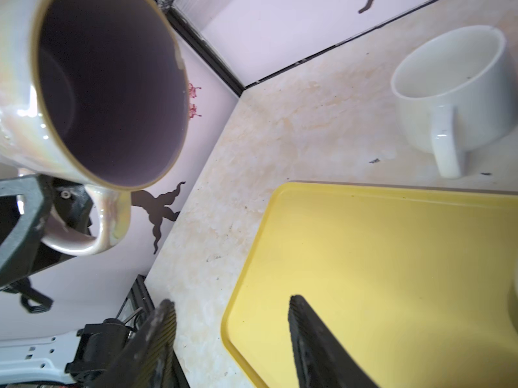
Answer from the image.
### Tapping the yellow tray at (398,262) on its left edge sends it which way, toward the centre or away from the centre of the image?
away from the centre

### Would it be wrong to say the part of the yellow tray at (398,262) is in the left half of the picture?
yes

